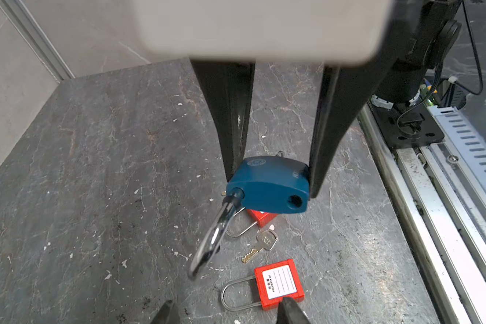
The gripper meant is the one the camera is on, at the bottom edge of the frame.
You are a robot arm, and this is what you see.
is the key at (x=266, y=236) more right than the gripper fingers
Yes or no? Yes.
how do i move the hand so it points straight at the blue padlock at (x=271, y=179), left/right and up/down
Give it in centimeters. Roughly 2.1 centimeters right and 3.6 centimeters up.
The blue padlock at (x=271, y=179): still ahead of the fingertips after they advance 8 centimeters in the direction they face? Yes or no? No.
Tool tip moves 33 centimeters along its heading. Still short of the key at (x=266, y=236) afterwards? Yes or no? No.
